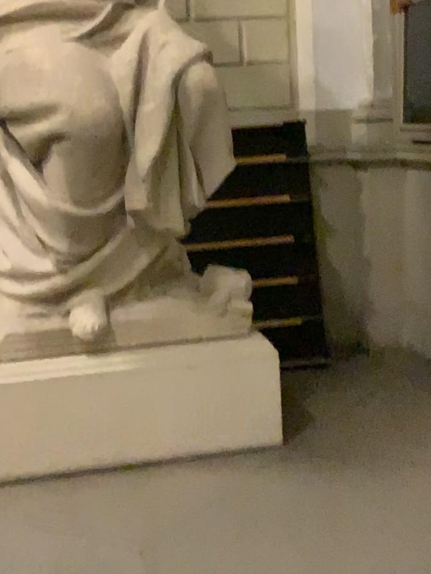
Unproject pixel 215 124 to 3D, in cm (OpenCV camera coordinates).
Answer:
(0, -70, 419)

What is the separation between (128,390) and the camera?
439 cm

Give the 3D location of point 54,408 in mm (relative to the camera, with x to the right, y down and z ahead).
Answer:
(-703, 530, 4338)

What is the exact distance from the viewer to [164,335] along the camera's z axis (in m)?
4.51

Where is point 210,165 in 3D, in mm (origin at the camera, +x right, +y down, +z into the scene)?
(-21, -522, 4188)

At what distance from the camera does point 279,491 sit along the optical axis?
13.8 feet

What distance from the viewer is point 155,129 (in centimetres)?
405

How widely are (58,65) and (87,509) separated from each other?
6.04 feet

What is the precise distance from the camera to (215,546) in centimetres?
370

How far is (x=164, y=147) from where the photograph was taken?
4.12m

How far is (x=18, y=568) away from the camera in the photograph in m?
3.59

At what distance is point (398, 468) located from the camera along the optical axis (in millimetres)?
4377

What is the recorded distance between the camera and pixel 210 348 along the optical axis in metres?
4.51
